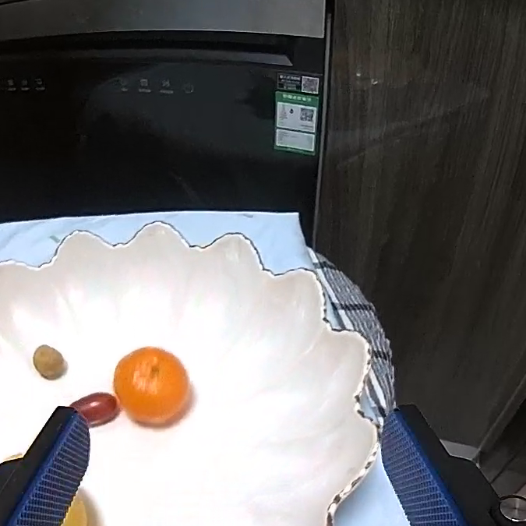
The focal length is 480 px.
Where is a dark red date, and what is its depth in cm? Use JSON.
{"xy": [100, 408], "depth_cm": 28.5}
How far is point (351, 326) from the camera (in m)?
0.349
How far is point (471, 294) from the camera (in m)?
0.516
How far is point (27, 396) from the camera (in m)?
0.307
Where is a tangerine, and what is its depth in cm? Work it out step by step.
Position in the image: (151, 380)
Endpoints: (134, 351), (170, 422)
Size in pixels = sqrt((170 - 134)**2 + (422 - 351)**2) = 80 px
Real size ~ 4.9 cm
Depth = focal length * real size / size in pixels = 480 * 4.9 / 80 = 29.4 cm
